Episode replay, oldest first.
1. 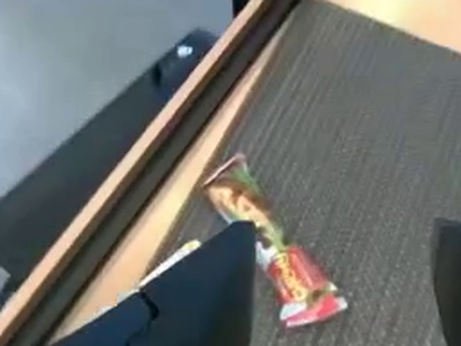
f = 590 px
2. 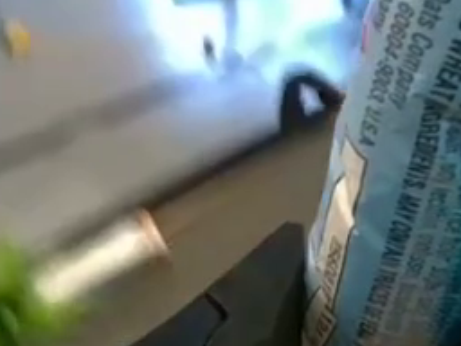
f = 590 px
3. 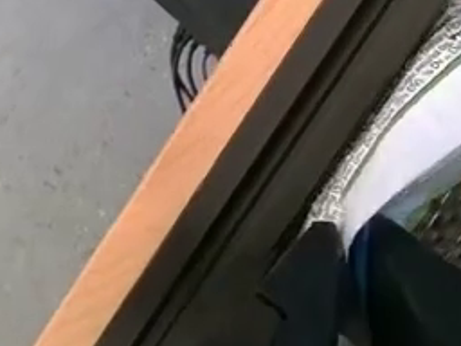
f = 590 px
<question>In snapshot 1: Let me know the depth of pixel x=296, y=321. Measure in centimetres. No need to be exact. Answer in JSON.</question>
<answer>{"result_cm": 37}</answer>
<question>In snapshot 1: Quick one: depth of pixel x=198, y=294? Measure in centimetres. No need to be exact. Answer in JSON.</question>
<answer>{"result_cm": 8}</answer>
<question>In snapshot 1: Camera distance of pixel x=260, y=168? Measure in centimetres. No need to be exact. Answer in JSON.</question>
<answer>{"result_cm": 43}</answer>
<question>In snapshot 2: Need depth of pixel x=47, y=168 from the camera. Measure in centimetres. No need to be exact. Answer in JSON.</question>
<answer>{"result_cm": 182}</answer>
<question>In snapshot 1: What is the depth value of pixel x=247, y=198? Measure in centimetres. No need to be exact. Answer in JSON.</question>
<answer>{"result_cm": 40}</answer>
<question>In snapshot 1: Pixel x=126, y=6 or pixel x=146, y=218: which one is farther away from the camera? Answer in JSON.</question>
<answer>{"result": "pixel x=126, y=6"}</answer>
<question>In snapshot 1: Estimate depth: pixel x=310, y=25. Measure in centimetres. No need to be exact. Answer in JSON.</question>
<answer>{"result_cm": 49}</answer>
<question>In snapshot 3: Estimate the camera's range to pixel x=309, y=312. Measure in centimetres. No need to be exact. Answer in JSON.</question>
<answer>{"result_cm": 7}</answer>
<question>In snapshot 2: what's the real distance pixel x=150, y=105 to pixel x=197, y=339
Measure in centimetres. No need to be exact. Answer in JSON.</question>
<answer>{"result_cm": 211}</answer>
